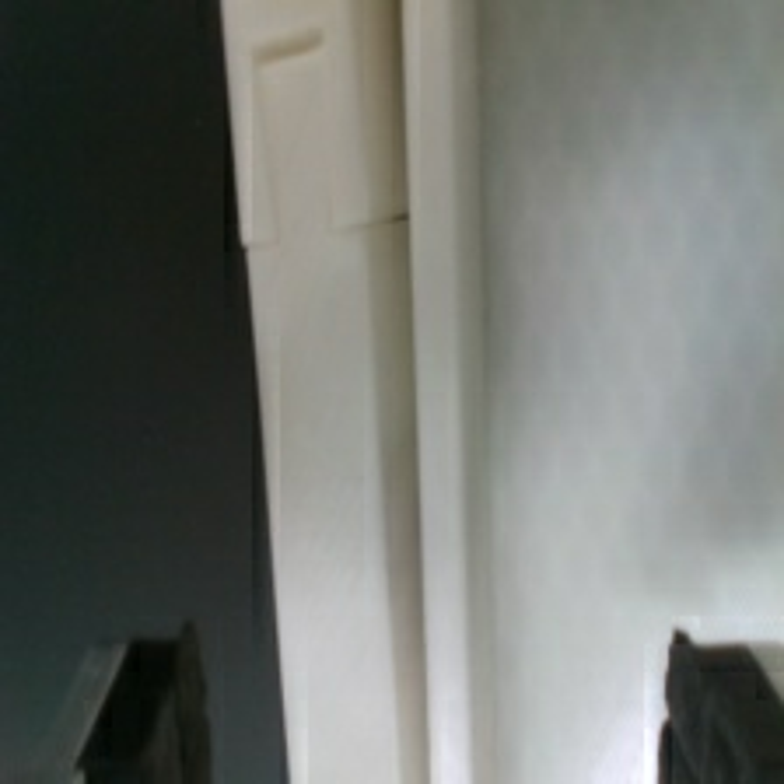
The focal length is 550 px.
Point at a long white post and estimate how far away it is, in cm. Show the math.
Position in the image: (334, 526)
Edges: (260, 394), (411, 388)
Size in pixels = √((411 − 260)² + (394 − 388)²) = 151 px
Physical size ≈ 2.4 cm
Distance = focal length × physical size / size in pixels = 550 × 2.4 / 151 = 8.7 cm
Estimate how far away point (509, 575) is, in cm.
10.8
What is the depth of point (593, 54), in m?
0.094
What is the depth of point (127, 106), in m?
0.125
